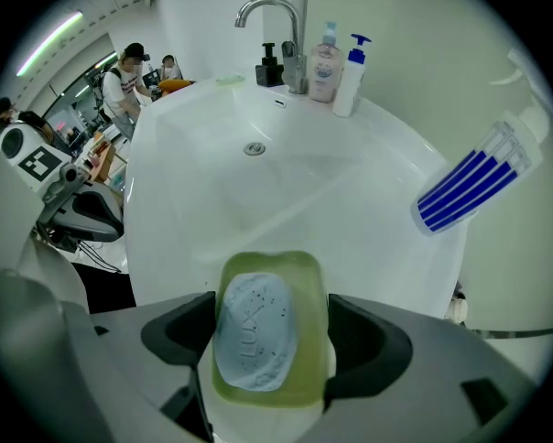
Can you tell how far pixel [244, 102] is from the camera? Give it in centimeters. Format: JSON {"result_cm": 41.1}
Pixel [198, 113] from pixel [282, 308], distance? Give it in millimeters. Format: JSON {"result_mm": 639}
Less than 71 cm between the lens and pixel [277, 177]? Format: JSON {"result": true}
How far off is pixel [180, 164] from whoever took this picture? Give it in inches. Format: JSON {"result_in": 13.7}
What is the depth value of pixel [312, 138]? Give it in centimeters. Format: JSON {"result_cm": 30.2}
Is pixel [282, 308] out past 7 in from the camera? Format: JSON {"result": false}
